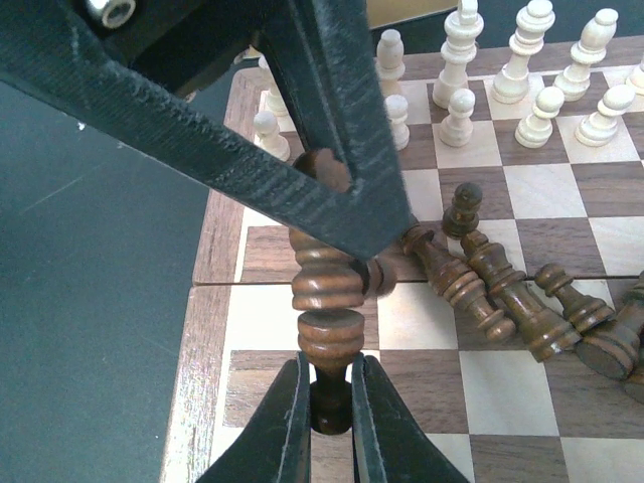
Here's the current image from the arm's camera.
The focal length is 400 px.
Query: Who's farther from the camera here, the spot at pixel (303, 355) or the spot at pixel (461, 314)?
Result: the spot at pixel (461, 314)
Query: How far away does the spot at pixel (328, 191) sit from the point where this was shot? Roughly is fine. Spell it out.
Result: seventy-seven millimetres
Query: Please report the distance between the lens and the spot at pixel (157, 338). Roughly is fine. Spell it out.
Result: one hundred ninety-six millimetres
